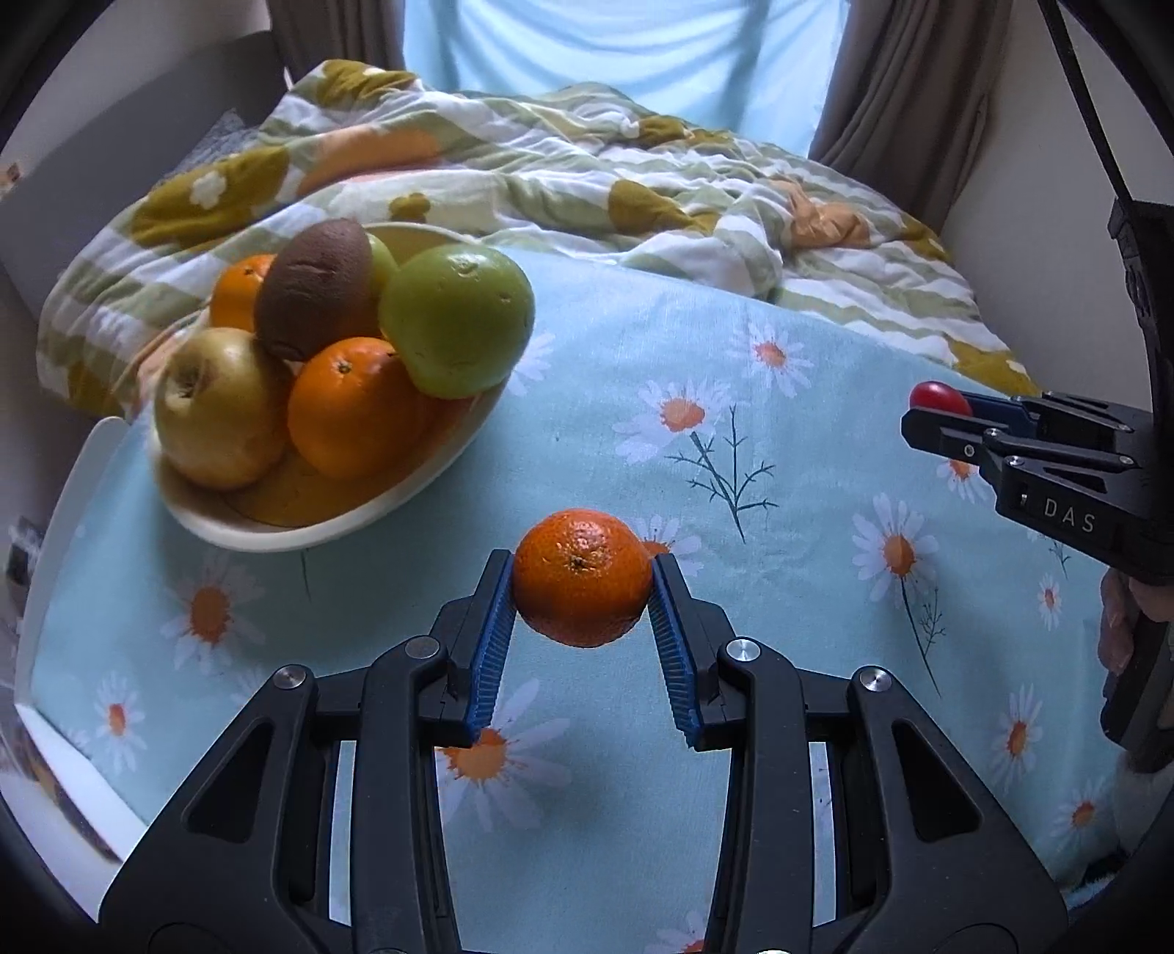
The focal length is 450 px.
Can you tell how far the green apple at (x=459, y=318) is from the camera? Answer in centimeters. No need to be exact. around 13 centimeters
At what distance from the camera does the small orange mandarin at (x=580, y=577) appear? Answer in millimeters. around 100 millimeters
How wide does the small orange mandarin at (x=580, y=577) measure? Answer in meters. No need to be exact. around 0.03 meters
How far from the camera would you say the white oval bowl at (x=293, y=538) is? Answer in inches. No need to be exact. around 5 inches
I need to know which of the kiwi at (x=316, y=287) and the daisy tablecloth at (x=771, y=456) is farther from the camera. the daisy tablecloth
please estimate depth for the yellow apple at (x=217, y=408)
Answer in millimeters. around 128 millimeters
